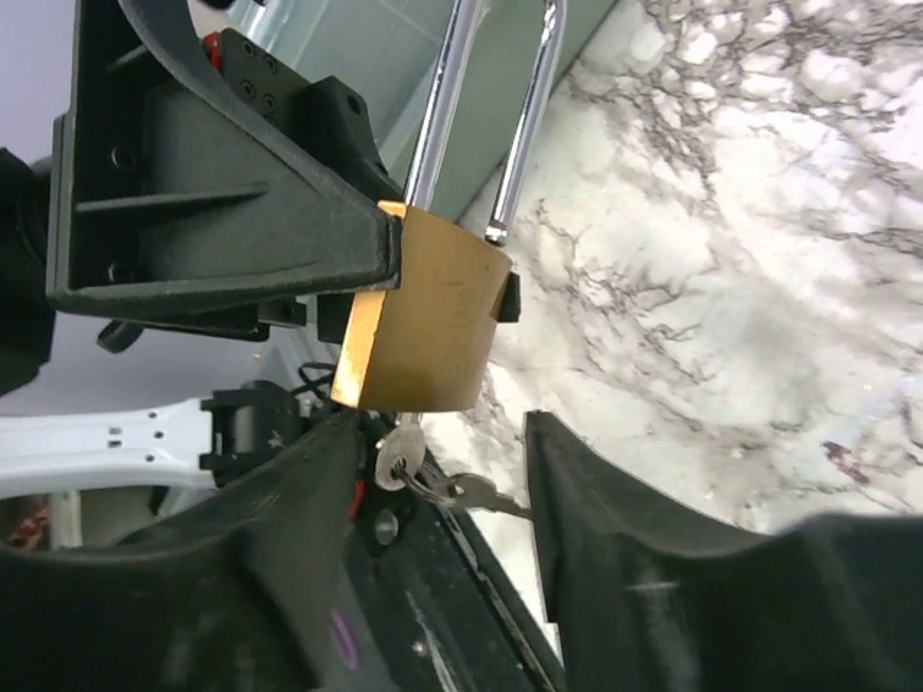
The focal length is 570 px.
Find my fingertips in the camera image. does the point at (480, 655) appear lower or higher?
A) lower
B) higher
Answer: A)
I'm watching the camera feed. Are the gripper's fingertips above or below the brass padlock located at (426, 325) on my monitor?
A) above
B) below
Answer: B)
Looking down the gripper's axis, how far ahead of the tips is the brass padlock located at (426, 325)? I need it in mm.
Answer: 5 mm
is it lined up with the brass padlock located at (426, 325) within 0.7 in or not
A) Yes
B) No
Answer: B)
